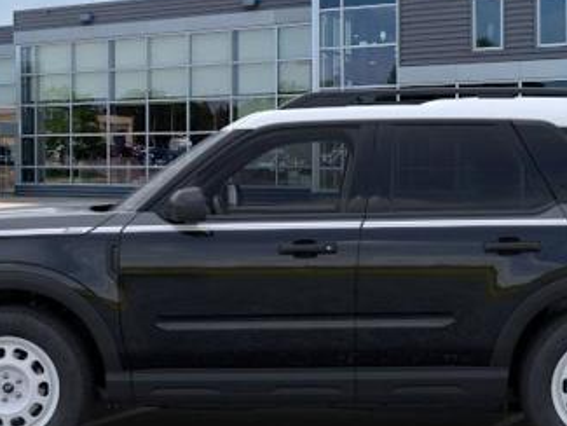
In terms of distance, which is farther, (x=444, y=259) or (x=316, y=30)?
(x=316, y=30)

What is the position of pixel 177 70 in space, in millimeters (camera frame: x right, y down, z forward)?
(-3671, -4913, 35251)

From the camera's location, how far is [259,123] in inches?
215

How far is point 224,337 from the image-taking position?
17.1 ft

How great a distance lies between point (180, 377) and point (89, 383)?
0.48 metres

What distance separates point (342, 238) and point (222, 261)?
0.62 m

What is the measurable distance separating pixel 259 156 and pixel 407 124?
0.81 metres

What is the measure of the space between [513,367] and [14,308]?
263 centimetres

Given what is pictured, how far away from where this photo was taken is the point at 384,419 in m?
6.33

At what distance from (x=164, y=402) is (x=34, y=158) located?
114ft

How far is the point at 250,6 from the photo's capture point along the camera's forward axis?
3327 centimetres

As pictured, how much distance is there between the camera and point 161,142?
1393 inches

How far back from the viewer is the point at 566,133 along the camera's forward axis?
537cm

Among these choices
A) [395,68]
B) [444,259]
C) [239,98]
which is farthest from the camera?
[239,98]

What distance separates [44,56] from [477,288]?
116 ft

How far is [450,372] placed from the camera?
520 cm

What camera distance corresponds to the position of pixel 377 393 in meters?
5.21

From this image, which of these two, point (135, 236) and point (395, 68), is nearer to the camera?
point (135, 236)

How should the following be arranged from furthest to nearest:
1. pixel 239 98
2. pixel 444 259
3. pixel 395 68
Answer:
1. pixel 239 98
2. pixel 395 68
3. pixel 444 259

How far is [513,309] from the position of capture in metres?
5.17

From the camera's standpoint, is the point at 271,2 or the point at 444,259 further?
the point at 271,2

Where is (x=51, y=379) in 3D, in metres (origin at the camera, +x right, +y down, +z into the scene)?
(-1.18, 0.85, 5.30)

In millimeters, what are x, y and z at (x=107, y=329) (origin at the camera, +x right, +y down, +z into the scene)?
(-892, 587, 5245)
